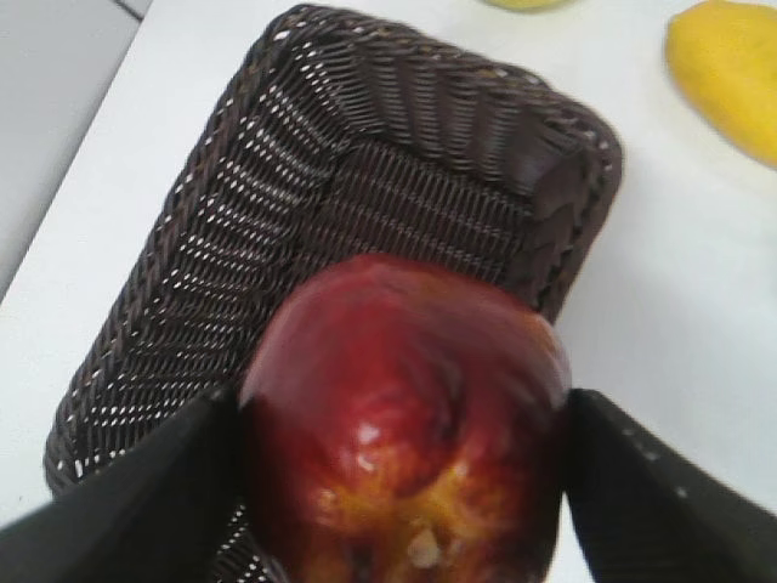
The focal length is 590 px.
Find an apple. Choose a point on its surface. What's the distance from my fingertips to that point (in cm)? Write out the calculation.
Where the fingertips would meet: pixel (403, 435), depth ≈ 12.0 cm
Apple: pixel (407, 424), depth ≈ 9.0 cm
Forward = object depth - fingertip depth = 9.0 - 12.0 = -3.0 cm
Right of the fingertips ≈ 0.0 cm
Down from the fingertips ≈ -1.0 cm
Straight-line distance = sqrt(forward^2 + right^2 + down^2) = sqrt((-3.0)^2 + 0.0^2 + (-1.0)^2) = 3.2 cm
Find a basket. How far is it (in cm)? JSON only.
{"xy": [208, 242], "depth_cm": 34.2}
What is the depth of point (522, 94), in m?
0.29
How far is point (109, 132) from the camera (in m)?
0.44
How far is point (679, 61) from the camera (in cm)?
34.4
